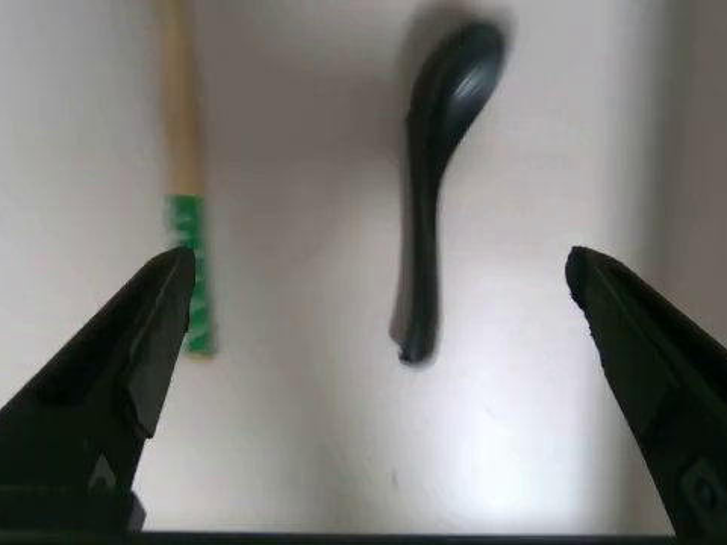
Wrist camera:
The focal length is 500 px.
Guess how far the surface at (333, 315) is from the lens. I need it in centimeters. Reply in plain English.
The camera sees the surface at (333, 315) at a depth of 24.3 cm.
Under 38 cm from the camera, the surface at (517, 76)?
yes
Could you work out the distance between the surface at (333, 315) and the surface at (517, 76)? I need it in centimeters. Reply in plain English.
Measured point to point, the surface at (333, 315) and the surface at (517, 76) are 13.7 cm apart.
